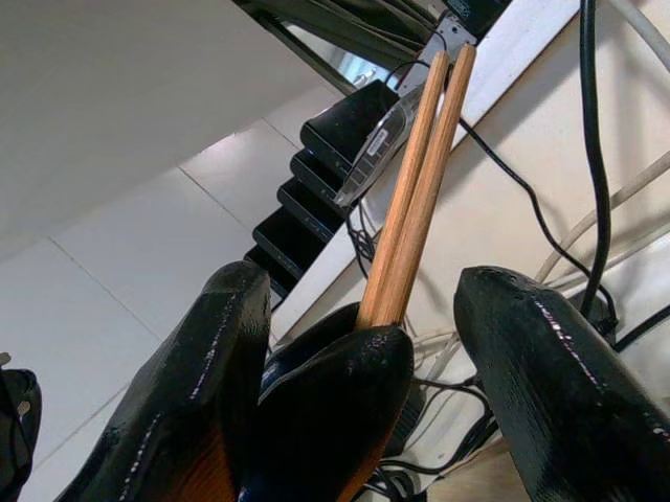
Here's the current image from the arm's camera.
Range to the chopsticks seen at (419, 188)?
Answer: 11.6 cm
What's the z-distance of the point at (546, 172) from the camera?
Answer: 33.9 cm
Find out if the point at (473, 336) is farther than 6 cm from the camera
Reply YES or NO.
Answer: YES
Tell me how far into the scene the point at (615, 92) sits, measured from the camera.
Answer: 28.8 cm
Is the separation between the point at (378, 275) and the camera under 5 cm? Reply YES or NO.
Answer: NO
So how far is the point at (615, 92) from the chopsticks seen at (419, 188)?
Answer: 25.9 cm
